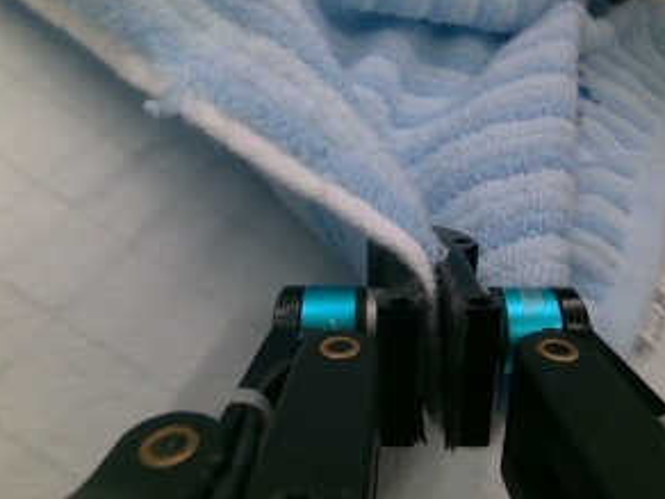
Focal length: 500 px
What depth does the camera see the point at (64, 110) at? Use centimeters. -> 12.3 cm
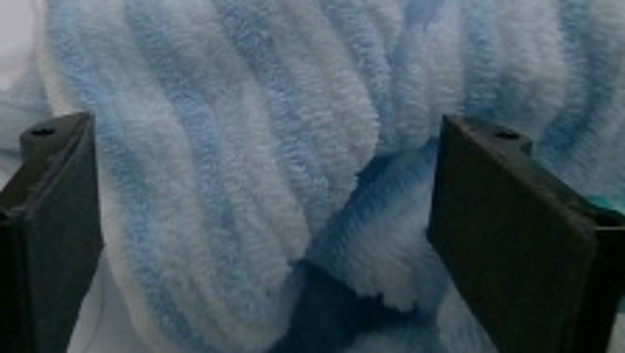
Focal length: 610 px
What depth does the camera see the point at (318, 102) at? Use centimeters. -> 12.3 cm
